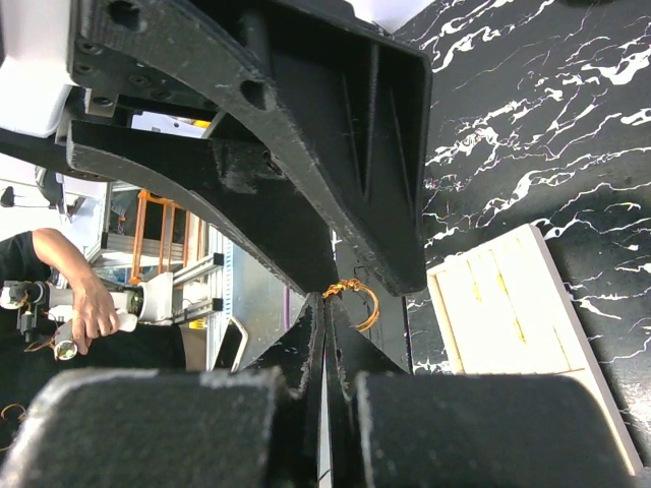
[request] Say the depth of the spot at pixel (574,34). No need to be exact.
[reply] Maybe 42 cm.
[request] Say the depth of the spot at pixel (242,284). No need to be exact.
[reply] Maybe 86 cm.
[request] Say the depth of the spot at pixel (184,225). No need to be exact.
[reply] Maybe 243 cm.
